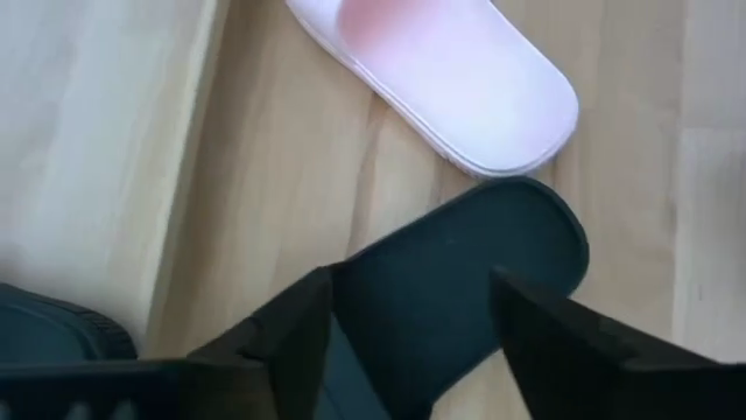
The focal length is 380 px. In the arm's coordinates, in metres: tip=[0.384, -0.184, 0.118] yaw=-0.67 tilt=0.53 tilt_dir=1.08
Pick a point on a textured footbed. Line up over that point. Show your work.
Textured footbed: pixel (413, 284)
Where the gripper would land: (414, 279)
Offset right in the picture: about 0.000 m
Offset up in the picture: about -0.003 m
Picture right, in the arm's axes = (cos(yaw), sin(yaw)) = (cos(-0.67), sin(-0.67)) = (0.784, -0.621)
Picture up, in the arm's axes = (-sin(yaw), cos(yaw)) = (0.621, 0.784)
Move = offset right * picture right + offset up * picture up = 0.000 * (0.784, -0.621) + (-0.003) * (0.621, 0.784) = (-0.002, -0.002) m
New position = tip + move = (0.384, -0.184) + (-0.002, -0.002) = (0.382, -0.186) m
Distance to move = sqrt((-0.002)^2 + (-0.002)^2) = 0.003 m
Lined up already (within 0.02 m)? 0.003 < 0.02, so yes
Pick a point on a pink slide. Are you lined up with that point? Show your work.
Pink slide: pixel (438, 53)
Where the gripper would land: (414, 279)
Offset right in the picture: about 0.017 m
Offset up in the picture: about 0.133 m
Picture right, in the arm's axes = (cos(yaw), sin(yaw)) = (cos(-0.67), sin(-0.67)) = (0.784, -0.621)
Picture up, in the arm's axes = (-sin(yaw), cos(yaw)) = (0.621, 0.784)
Move = offset right * picture right + offset up * picture up = 0.017 * (0.784, -0.621) + 0.133 * (0.621, 0.784) = (0.096, 0.094) m
New position = tip + move = (0.384, -0.184) + (0.096, 0.094) = (0.480, -0.090) m
Distance to move = sqrt(0.096^2 + 0.094^2) = 0.134 m
Lined up (within 0.02 m)? 0.134 >= 0.02, so no
